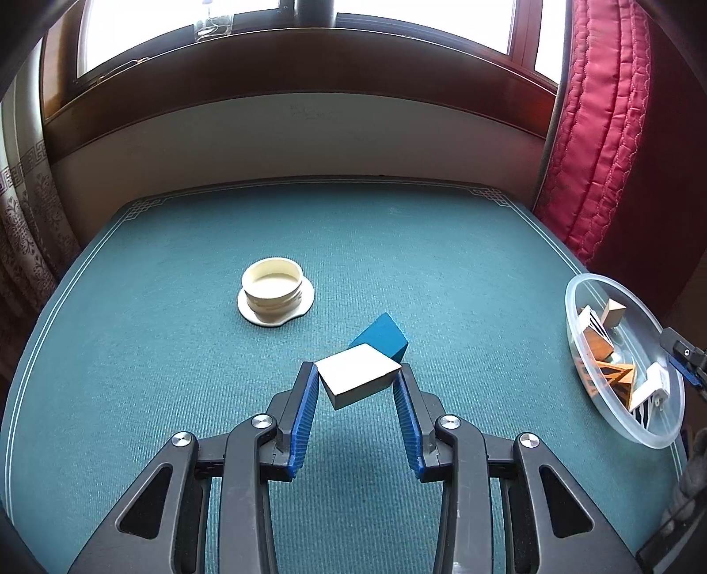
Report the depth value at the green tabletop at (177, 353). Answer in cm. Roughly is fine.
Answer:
About 18cm.
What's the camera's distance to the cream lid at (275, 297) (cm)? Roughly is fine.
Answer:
Roughly 19cm from the viewpoint.
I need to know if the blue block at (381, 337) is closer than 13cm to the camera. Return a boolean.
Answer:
false
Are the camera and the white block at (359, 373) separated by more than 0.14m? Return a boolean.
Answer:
false
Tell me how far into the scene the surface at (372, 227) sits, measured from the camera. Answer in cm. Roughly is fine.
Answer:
Around 32cm.
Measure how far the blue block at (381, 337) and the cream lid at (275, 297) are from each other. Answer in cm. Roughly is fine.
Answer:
~8cm
